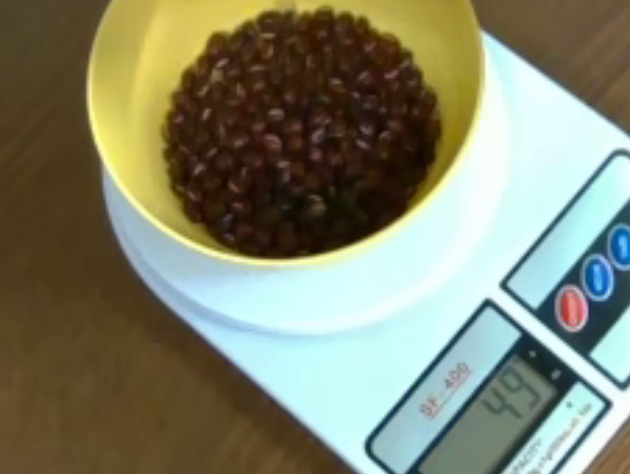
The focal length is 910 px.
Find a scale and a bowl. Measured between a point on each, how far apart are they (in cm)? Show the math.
Scale: at (469, 349), depth ≈ 31.1 cm
Bowl: at (185, 1), depth ≈ 29.9 cm
Gap across the image ≈ 15.0 cm
Depth gap = 31.1 − 29.9 = 1.2 cm
Distance = √(gap across the image² + depth gap²) = √(15.0² + 1.2²) = 15.0 cm
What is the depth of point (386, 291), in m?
0.30
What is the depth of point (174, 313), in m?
0.34
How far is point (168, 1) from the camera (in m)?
0.29
